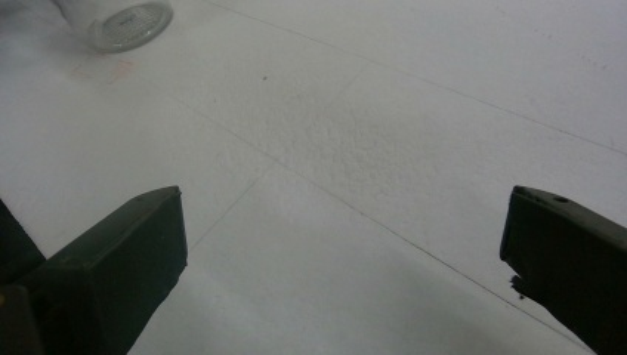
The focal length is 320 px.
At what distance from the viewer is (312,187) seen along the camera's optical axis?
6.31 inches

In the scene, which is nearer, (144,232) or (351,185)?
(144,232)

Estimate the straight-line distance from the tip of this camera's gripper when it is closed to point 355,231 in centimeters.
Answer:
3.8

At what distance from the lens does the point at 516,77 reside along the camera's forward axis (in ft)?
0.597

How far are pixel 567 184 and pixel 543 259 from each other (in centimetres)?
8.9

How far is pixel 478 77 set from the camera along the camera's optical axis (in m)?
0.185

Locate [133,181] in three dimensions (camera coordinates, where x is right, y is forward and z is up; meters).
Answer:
(-0.099, 0.177, -0.002)

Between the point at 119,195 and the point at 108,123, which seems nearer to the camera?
the point at 119,195

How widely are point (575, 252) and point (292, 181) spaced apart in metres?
0.117

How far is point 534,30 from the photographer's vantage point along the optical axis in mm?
201

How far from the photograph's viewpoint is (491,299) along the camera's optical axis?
12.3 cm

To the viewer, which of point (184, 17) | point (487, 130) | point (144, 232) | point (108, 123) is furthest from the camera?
point (184, 17)

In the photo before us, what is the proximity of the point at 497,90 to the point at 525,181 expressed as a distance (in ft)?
0.194

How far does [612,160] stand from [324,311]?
148mm

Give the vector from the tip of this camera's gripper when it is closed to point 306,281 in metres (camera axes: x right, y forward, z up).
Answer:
(-0.011, 0.023, -0.038)

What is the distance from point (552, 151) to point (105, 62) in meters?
0.296

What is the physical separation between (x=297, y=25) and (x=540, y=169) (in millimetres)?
181

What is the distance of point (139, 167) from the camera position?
18.2cm

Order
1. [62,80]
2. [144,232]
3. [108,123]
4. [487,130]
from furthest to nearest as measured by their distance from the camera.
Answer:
[62,80]
[108,123]
[487,130]
[144,232]

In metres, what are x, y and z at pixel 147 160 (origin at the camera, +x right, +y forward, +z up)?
(-0.095, 0.184, 0.010)

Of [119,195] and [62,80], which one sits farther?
[62,80]

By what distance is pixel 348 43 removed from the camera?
21.7cm

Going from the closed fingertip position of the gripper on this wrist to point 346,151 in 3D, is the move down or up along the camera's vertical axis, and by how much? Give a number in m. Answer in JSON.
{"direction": "up", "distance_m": 0.020}

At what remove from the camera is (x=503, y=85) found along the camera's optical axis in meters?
0.180

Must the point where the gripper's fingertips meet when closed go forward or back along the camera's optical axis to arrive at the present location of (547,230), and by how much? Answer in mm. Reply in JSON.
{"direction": "back", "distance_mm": 37}

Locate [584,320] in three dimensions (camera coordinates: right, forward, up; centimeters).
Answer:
(5.9, 6.9, -3.1)

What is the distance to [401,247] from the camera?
0.453 feet
